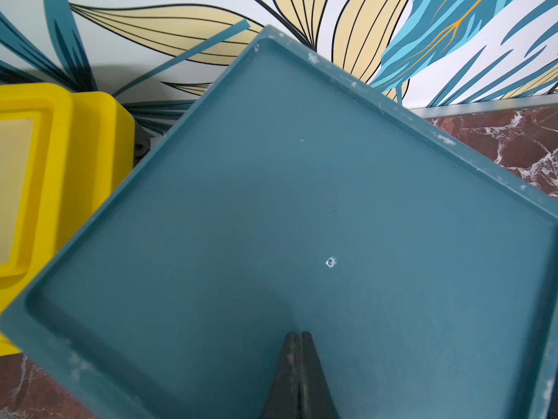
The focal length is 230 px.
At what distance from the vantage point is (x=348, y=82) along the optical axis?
13.5 centimetres

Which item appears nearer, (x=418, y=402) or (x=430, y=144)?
(x=418, y=402)

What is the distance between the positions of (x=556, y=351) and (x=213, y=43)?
0.35 m

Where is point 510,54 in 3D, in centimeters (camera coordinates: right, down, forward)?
(36.2, -22.6, 33.5)

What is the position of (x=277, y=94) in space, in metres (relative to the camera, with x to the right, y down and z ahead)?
(0.000, -0.063, 0.137)

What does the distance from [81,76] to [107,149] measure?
0.523 ft

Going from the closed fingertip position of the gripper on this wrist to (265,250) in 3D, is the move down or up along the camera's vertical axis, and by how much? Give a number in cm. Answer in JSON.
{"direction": "up", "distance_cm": 3.2}

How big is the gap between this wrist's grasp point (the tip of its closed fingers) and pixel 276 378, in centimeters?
2.6

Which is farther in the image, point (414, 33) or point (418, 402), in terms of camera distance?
point (414, 33)

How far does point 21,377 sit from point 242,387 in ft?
1.18

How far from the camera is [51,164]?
0.548ft

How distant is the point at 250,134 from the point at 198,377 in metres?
0.11

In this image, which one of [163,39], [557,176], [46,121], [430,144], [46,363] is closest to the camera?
[46,363]

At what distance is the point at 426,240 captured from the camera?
0.374 ft

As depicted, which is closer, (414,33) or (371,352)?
(371,352)

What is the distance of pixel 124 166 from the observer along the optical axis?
0.21 m

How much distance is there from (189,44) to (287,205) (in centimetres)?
24.8

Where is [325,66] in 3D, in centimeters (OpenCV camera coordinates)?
(2.8, -8.0, 13.8)

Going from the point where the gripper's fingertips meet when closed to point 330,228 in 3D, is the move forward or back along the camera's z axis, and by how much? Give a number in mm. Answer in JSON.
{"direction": "forward", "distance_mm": 21}

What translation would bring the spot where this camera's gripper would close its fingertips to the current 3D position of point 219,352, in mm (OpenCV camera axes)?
(-32, 5, 3)

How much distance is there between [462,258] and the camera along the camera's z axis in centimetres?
11.1

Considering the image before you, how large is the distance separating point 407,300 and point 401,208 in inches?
1.68

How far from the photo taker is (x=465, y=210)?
11.8cm

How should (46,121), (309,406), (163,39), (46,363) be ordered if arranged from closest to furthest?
(309,406), (46,363), (46,121), (163,39)

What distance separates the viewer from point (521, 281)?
0.11 metres

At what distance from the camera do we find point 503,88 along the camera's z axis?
1.324 feet

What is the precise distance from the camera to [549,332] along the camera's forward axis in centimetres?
9.8
